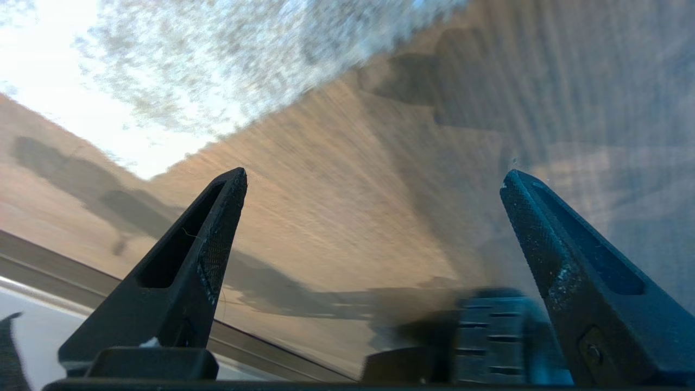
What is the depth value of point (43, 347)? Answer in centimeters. 52 cm
